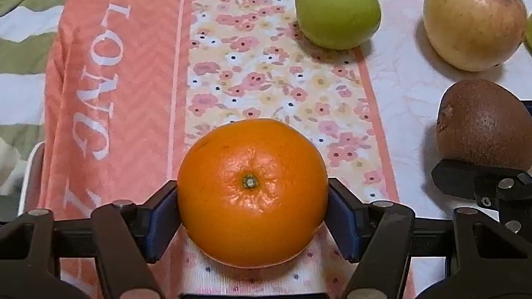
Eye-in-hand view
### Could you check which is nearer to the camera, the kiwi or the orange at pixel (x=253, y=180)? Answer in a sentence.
Between the kiwi and the orange at pixel (x=253, y=180), the one that comes first in depth is the orange.

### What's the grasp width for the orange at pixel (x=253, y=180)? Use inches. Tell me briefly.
The breadth of the orange at pixel (x=253, y=180) is about 2.1in.

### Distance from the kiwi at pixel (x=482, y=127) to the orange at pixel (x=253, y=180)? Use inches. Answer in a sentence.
The straight-line distance between the orange at pixel (x=253, y=180) and the kiwi at pixel (x=482, y=127) is 4.6in.

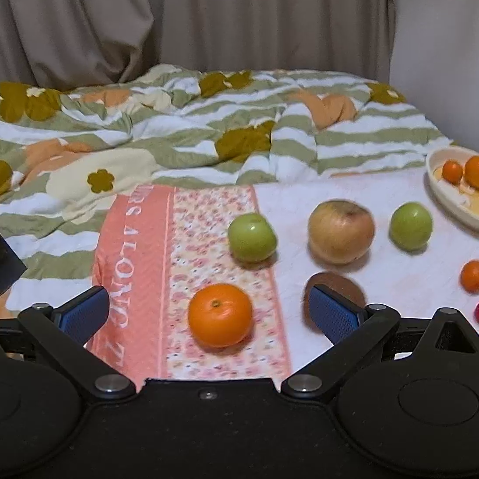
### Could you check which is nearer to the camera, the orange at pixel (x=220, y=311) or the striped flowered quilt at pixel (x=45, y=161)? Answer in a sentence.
Between the orange at pixel (x=220, y=311) and the striped flowered quilt, the one that comes first in depth is the orange.

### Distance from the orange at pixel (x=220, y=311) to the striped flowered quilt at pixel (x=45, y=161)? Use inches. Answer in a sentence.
The straight-line distance between the striped flowered quilt at pixel (x=45, y=161) and the orange at pixel (x=220, y=311) is 30.0in.

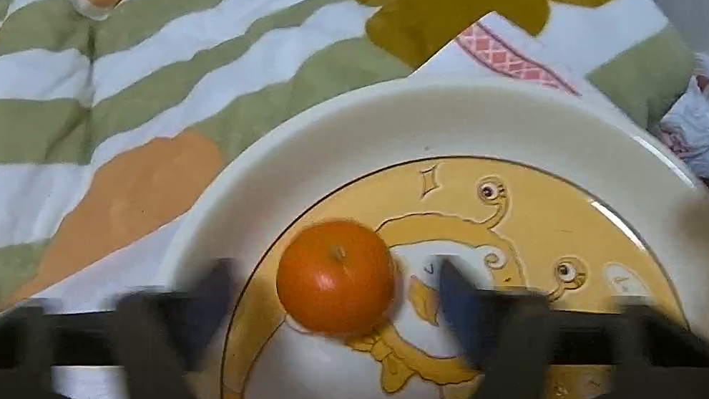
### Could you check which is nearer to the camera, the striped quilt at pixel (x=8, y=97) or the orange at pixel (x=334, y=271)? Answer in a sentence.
Between the striped quilt and the orange at pixel (x=334, y=271), the one that comes first in depth is the orange.

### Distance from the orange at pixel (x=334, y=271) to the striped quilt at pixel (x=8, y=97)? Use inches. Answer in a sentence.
The straight-line distance between the striped quilt at pixel (x=8, y=97) and the orange at pixel (x=334, y=271) is 17.2in.

